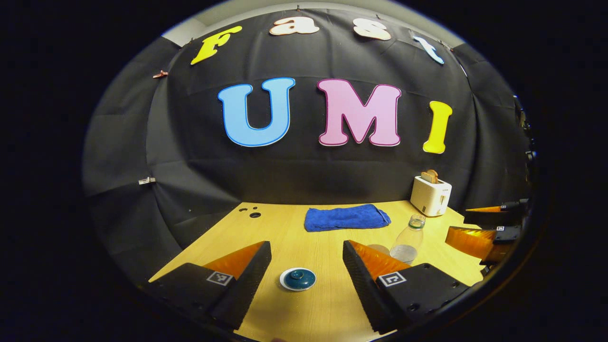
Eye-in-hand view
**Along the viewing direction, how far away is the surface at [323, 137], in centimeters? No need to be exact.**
~60 cm

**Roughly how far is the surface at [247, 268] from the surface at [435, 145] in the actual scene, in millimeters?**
~851 mm

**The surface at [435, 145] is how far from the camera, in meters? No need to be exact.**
~0.55 m

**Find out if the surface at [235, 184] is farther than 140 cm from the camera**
No

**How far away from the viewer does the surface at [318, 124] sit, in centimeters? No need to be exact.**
~59 cm

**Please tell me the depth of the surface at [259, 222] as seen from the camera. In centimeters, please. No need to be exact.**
~64 cm

